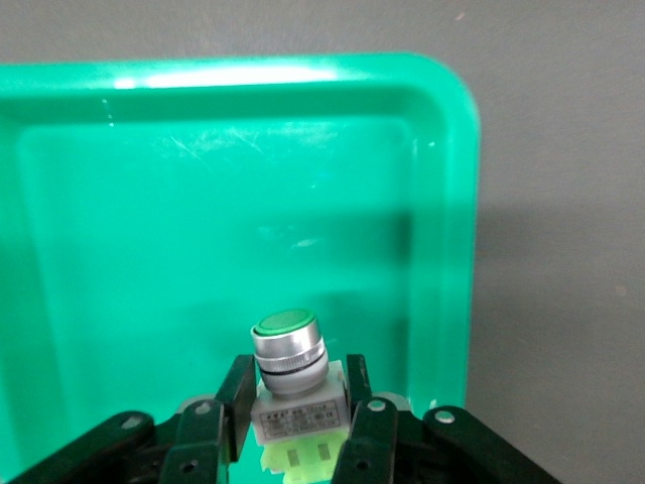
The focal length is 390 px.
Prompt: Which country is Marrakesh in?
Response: Marrakesh is in Morocco.

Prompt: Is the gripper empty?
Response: No, it is holding something between its fingers.

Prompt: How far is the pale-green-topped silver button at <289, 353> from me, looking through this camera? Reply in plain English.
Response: I'd estimate 0.141 m.

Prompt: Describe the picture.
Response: A black gripper holds a push button with a green top and a silver ring over a green tray on a grey surface.

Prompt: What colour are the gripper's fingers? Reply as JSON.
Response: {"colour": "black"}

